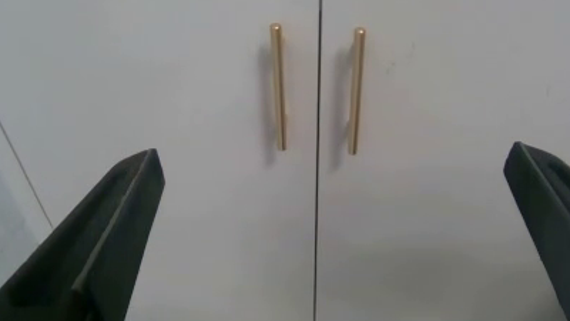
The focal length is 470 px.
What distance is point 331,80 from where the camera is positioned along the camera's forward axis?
492mm

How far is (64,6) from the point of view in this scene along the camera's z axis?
0.47 meters

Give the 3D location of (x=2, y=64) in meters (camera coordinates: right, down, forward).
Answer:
(-0.314, -0.106, 0.527)

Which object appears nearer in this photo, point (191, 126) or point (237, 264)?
point (191, 126)

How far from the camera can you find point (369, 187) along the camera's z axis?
1.898 ft

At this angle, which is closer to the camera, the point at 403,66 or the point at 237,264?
the point at 403,66

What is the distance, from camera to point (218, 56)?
0.49m

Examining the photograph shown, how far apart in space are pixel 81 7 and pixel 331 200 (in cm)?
35.7

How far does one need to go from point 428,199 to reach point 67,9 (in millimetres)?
461

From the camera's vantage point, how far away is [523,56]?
1.480ft

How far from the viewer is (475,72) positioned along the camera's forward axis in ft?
1.53

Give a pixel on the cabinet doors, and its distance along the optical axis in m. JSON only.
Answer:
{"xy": [318, 134], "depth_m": 0.540}

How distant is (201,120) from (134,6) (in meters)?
0.14

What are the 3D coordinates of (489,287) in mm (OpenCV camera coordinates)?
(311, 193, 674)

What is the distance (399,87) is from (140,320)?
2.021 feet

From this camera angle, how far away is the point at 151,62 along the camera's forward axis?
50.2 centimetres

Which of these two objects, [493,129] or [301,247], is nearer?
[493,129]

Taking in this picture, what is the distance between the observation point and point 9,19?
491 mm
